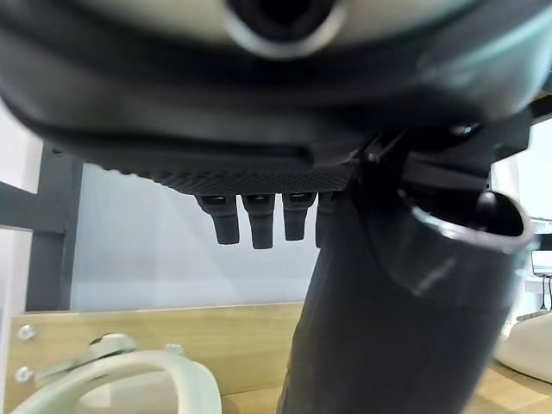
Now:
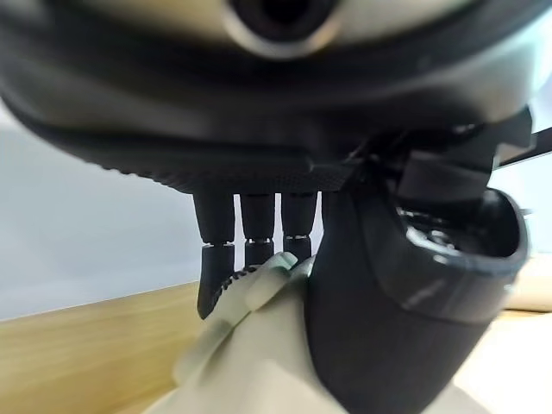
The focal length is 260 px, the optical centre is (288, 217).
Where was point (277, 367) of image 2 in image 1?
out of view
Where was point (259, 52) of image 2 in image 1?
on the gripper
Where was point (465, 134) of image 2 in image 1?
on the gripper
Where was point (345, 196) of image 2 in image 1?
on the gripper
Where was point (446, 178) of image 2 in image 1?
on the gripper
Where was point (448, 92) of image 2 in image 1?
on the gripper
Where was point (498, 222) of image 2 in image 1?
on the gripper
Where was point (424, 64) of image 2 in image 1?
on the gripper
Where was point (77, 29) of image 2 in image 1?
on the gripper
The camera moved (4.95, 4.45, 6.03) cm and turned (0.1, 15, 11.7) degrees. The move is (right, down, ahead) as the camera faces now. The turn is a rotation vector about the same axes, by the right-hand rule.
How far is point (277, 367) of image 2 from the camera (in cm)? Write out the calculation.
Match in image 1: out of view, so can't triangulate
Depth ~ 7.5 cm
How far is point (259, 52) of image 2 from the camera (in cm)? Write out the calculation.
Match in image 1: it moves with the camera, so can't triangulate
Depth ~ 4.3 cm
